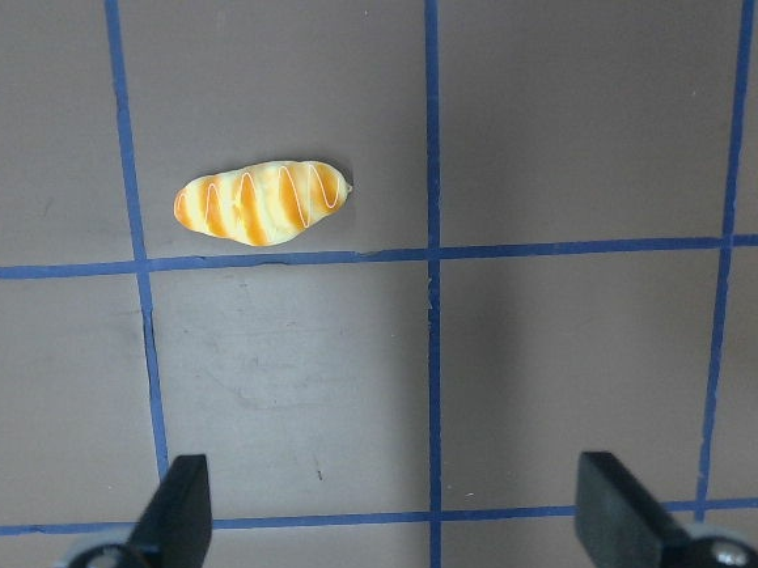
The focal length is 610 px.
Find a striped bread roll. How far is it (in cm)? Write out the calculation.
Location: (262, 203)
Edges: (179, 222), (351, 187)
Size in the image = √((351 - 179)² + (222 - 187)²) = 176 px
Real size ≈ 13.8 cm
Distance = focal length · real size / size in the image = 610 · 13.8 / 176 = 47.8 cm
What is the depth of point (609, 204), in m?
0.48
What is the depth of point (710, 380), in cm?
51.7
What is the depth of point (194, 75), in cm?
46.8
